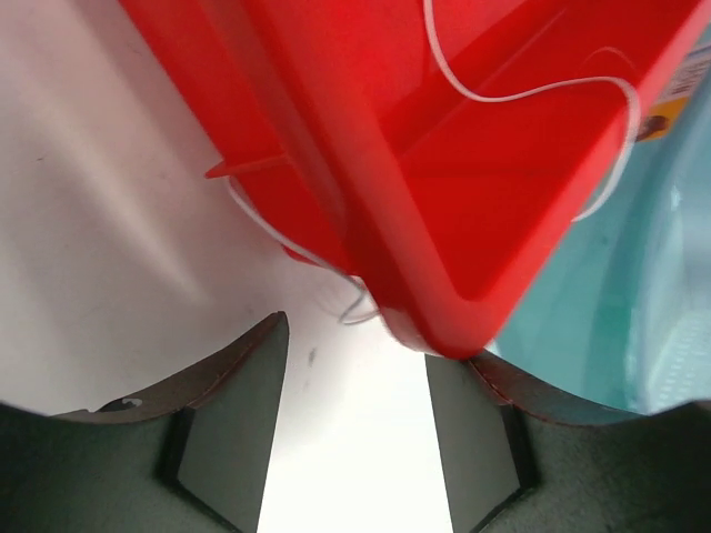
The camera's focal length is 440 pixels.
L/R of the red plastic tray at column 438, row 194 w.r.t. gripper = right
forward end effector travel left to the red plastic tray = 0.035 m
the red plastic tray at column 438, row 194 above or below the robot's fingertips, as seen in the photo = above
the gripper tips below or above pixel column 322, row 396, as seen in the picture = above
